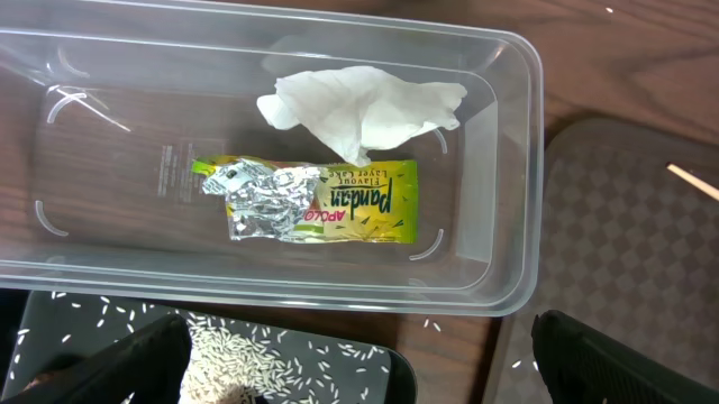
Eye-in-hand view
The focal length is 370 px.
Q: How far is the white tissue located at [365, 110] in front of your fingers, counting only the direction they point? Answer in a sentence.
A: The gripper's remaining advance to be level with the white tissue located at [365, 110] is 5.3 inches.
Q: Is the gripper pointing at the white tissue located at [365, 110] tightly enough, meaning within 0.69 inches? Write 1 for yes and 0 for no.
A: 0
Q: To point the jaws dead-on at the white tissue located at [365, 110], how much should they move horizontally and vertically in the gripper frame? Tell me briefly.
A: It's 0.1 inches right and 1.1 inches up.
